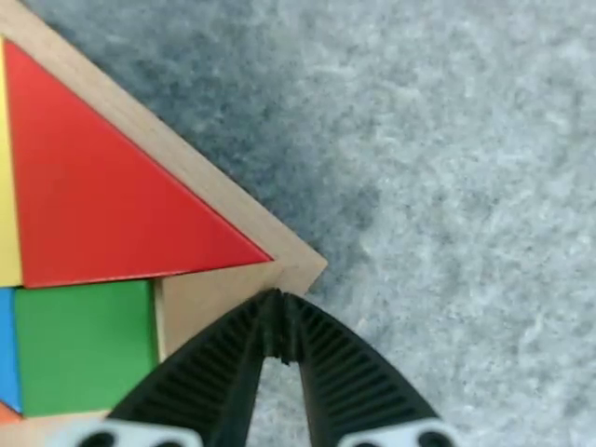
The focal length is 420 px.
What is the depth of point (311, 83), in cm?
12.9
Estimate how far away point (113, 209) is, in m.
0.116
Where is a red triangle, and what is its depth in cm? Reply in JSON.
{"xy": [104, 216], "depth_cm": 11.6}
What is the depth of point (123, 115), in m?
0.117
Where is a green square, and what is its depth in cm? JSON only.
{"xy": [86, 337], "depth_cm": 11.5}
